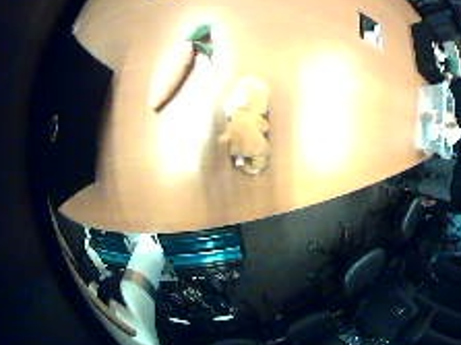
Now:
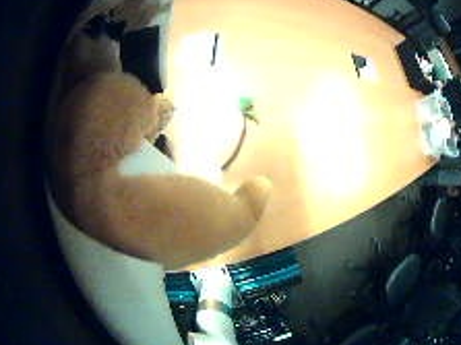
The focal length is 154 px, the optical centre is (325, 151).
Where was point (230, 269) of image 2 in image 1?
[163, 240]
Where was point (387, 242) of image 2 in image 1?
[355, 229]
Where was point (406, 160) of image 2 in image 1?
[394, 148]
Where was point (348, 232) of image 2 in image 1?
[316, 212]
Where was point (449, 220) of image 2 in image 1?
[422, 220]
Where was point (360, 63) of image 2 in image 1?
[368, 25]
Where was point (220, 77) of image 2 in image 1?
[190, 7]
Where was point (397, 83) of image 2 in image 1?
[405, 62]
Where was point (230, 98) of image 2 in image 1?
[191, 29]
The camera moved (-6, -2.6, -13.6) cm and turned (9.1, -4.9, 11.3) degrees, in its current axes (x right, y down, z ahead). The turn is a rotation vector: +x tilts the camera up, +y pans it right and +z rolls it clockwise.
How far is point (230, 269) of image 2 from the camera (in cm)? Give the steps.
Same point in image 1: (163, 240)
Lens distortion: too large to triangulate
Estimated depth ≈ 36.3 cm
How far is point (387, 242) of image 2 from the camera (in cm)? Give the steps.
Same point in image 1: (355, 229)
Lens distortion: too large to triangulate
Estimated depth ≈ 168.9 cm
